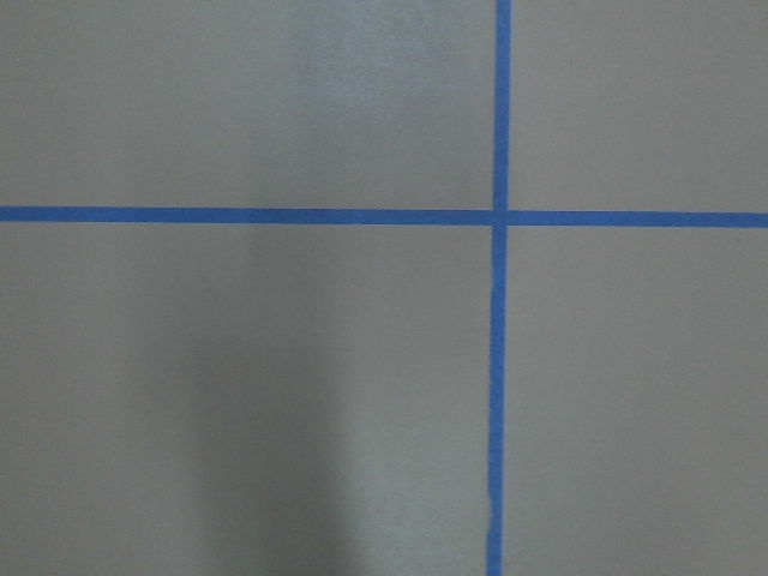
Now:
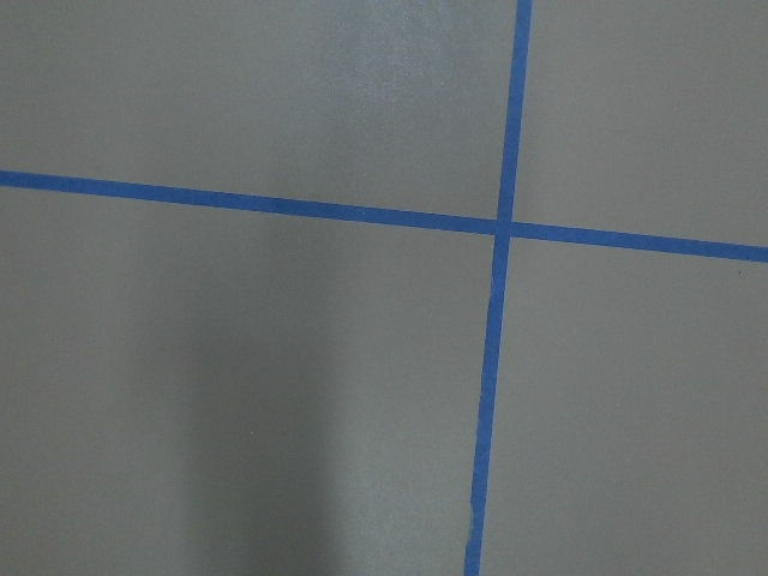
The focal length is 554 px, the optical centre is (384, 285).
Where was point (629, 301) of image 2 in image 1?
[631, 281]
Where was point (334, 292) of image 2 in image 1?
[337, 295]
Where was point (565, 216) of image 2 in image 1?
[560, 201]
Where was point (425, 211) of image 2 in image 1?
[420, 208]
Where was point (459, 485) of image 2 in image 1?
[475, 476]
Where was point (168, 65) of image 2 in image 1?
[157, 86]
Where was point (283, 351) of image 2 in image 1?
[292, 356]
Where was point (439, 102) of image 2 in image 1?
[426, 99]
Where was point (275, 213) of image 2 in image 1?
[273, 221]
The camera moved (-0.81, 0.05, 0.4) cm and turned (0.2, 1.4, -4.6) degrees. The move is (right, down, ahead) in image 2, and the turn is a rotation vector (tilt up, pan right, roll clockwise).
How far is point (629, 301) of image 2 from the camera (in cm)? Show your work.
Match in image 1: (631, 281)
Lens distortion: small
Without the rotation = (631, 281) rotated by (-0.2, -1.4, 4.6) degrees = (614, 302)
Parallax in x = 614 - 629 = -15 px
Pixels from centre = 614 - 384 = 230 px
Depth = (focal length * move right - pixels from centre * move ahead) / parallax = (554 * (-0.81) - 230 * 0.4) / (-15) = (-448.74 - 92) / (-15) = -540.74 / (-15) = 36.0 cm
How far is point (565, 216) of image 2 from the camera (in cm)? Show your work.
Match in image 1: (560, 201)
Lens distortion: small
Without the rotation = (560, 201) rotated by (-0.2, -1.4, 4.6) degrees = (551, 217)
Parallax in x = 551 - 565 = -14 px
Pixels from centre = 551 - 384 = 167 px
Depth = (focal length * move right - pixels from centre * move ahead) / parallax = (554 * (-0.81) - 167 * 0.4) / (-14) = (-448.74 - 66.8) / (-14) = -515.54 / (-14) = 36.8 cm
